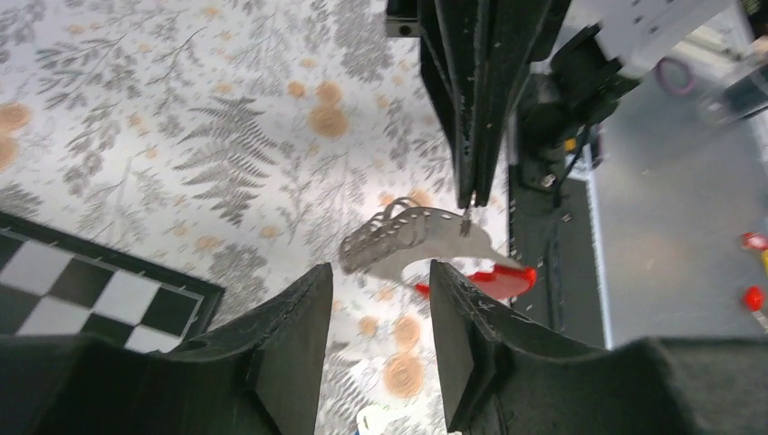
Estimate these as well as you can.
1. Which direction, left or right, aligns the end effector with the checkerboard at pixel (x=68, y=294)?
left
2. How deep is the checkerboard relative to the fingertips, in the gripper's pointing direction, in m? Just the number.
0.069
